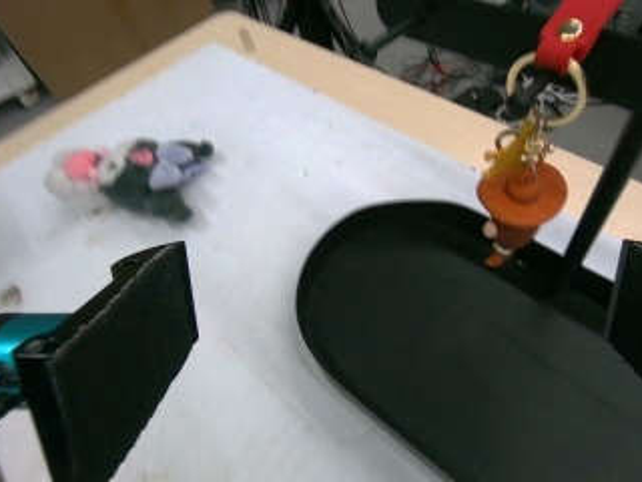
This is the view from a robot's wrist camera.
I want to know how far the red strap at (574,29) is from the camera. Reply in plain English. The red strap at (574,29) is at a depth of 14.2 cm.
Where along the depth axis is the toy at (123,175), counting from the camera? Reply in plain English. The toy at (123,175) lies at roughly 36.5 cm from the camera.
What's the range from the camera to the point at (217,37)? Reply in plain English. The point at (217,37) sits 60.5 cm from the camera.
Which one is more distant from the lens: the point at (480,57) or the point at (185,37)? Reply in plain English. Of the two, the point at (480,57) and the point at (185,37), the farther is the point at (185,37).
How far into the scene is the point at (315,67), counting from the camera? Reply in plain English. From the viewpoint of this photo, the point at (315,67) is 52.6 cm away.
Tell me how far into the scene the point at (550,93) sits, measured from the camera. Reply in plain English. The point at (550,93) lies at roughly 129.4 cm from the camera.
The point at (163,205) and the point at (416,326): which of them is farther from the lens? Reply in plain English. From the camera's viewpoint, the farther of the point at (163,205) and the point at (416,326) is the point at (163,205).
